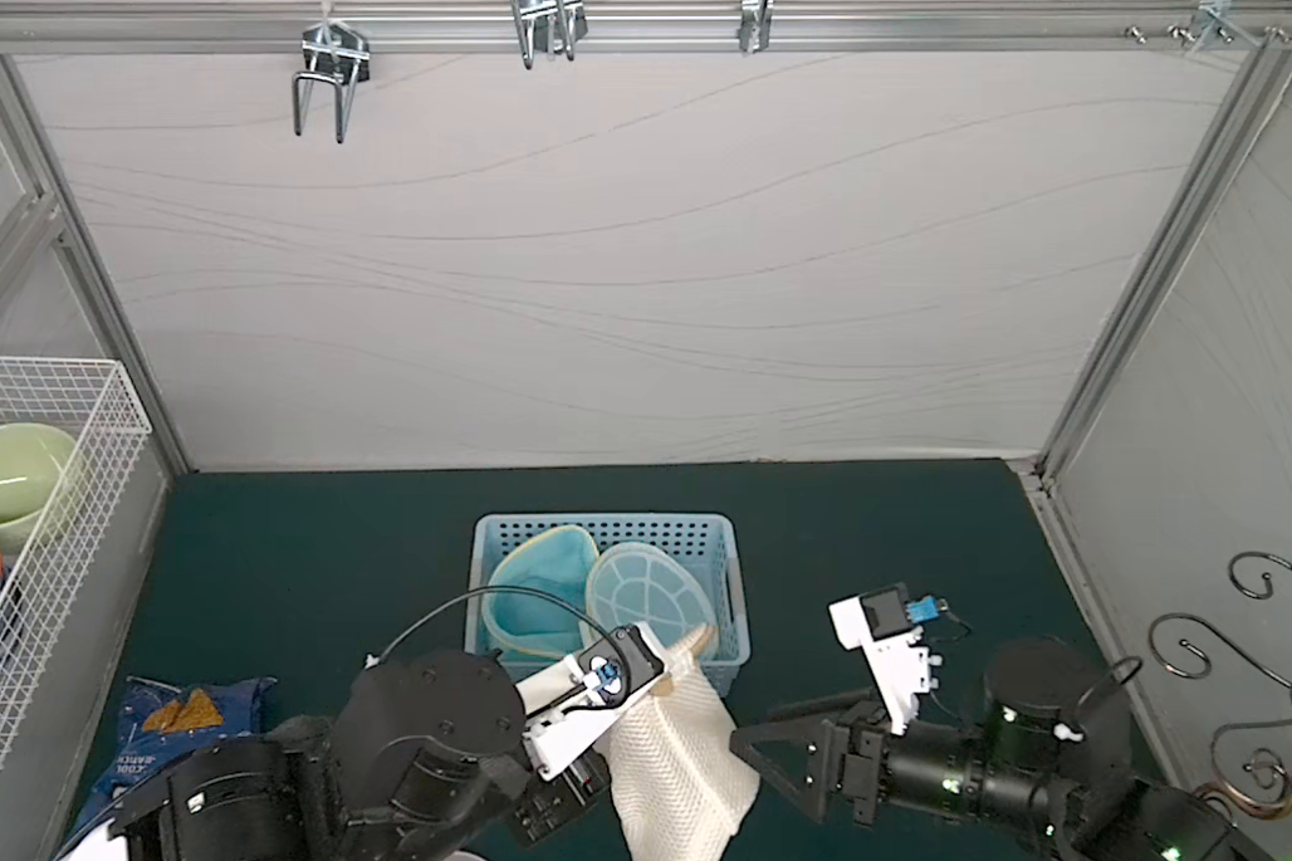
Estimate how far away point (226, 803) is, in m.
0.392
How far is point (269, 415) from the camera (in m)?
1.202
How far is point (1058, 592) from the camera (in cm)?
111.9
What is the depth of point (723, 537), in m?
1.064
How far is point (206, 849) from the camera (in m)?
0.386
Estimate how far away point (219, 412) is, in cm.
119.0
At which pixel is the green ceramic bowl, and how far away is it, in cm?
(1, 480), 75.2 cm
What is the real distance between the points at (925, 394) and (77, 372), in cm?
96.1
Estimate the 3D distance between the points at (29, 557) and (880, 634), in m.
0.582
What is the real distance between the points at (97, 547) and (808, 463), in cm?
86.0
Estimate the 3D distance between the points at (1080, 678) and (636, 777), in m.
0.270
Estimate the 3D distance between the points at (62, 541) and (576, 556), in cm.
53.0
